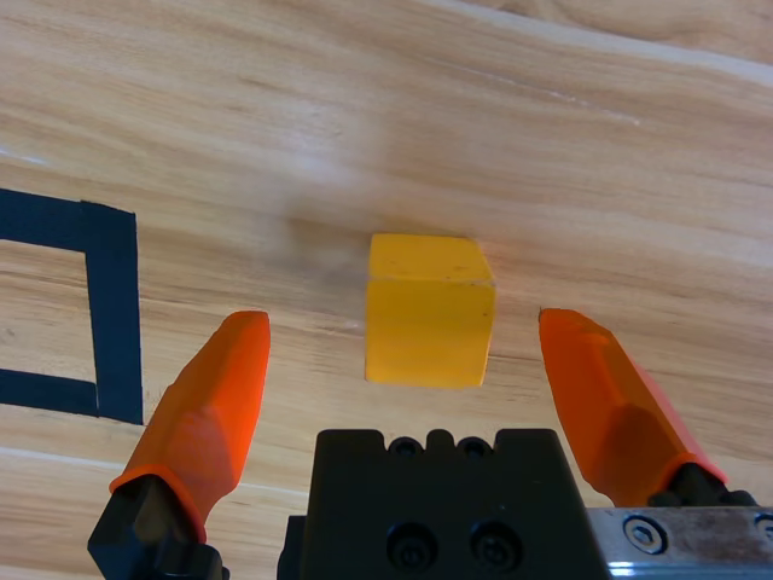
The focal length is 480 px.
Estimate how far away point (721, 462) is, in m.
0.225
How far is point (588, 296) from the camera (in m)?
0.186
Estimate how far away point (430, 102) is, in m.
0.155
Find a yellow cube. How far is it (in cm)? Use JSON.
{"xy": [430, 311], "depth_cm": 14.3}
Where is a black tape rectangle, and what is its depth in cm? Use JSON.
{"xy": [115, 302], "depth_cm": 18.9}
